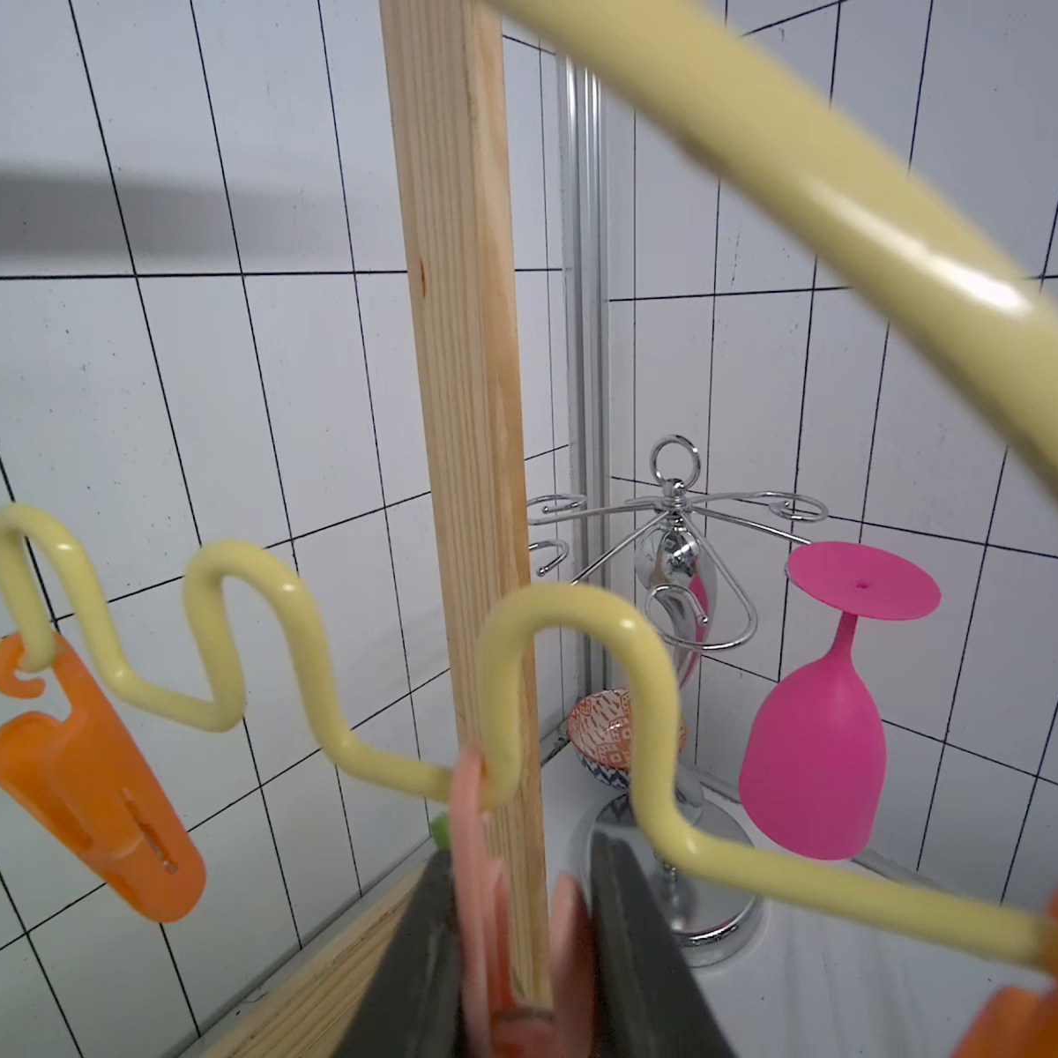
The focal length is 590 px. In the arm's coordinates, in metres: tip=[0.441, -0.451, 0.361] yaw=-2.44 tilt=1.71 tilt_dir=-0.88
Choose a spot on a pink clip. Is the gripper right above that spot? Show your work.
Pink clip: pixel (479, 870)
Spot straight below the gripper: (517, 867)
Error right in the picture ≈ -0.004 m
Error up in the picture ≈ -0.017 m
Picture right, in the arm's axes = (cos(yaw), sin(yaw)) = (cos(-2.44), sin(-2.44)) = (-0.764, -0.645)
Picture up, in the arm's axes = (-sin(yaw), cos(yaw)) = (0.645, -0.764)
Move = error right * picture right + error up * picture up = -0.004 * (-0.764, -0.645) + (-0.017) * (0.645, -0.764) = (-0.008, 0.016) m
New position = tip + move = (0.441, -0.451) + (-0.008, 0.016) = (0.433, -0.435) m
Length of the move = sqrt((-0.008)^2 + 0.016^2) = 0.018 m
Lined up (within 0.02 m)? 0.018 < 0.02, so yes
